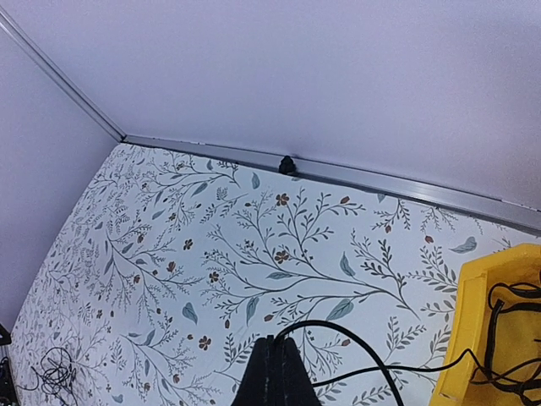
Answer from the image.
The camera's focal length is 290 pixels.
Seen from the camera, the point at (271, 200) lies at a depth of 14.2 in.
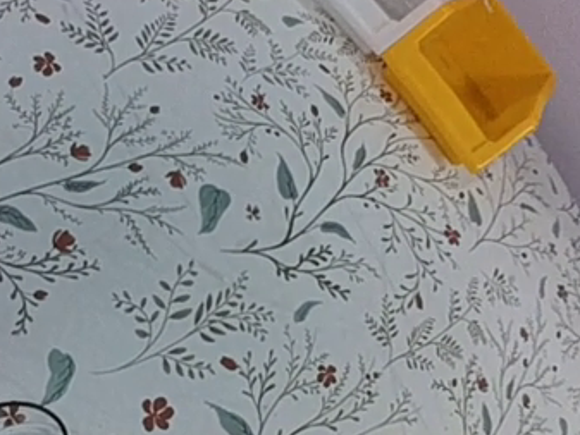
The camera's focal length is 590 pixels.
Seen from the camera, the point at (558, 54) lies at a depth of 24.9 in.
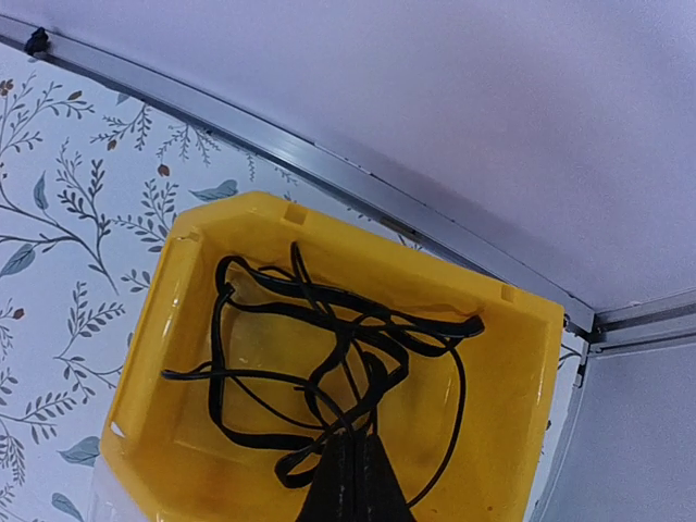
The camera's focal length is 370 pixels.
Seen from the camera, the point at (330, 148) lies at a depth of 9.7 in.
